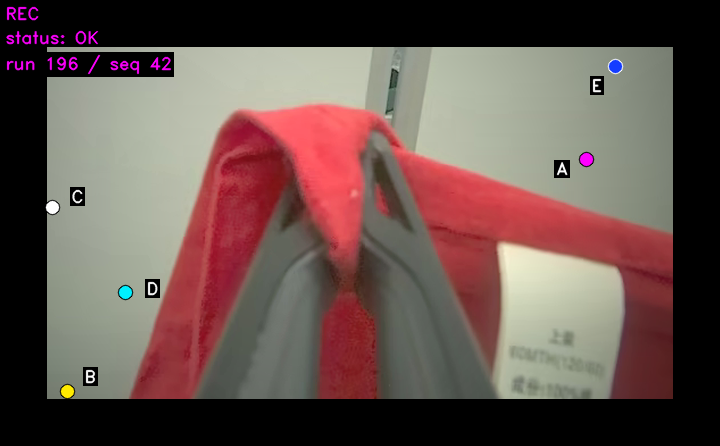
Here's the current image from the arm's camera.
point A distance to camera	88.4 cm
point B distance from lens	70.0 cm
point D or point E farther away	point E
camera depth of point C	61.2 cm
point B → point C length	23.8 cm
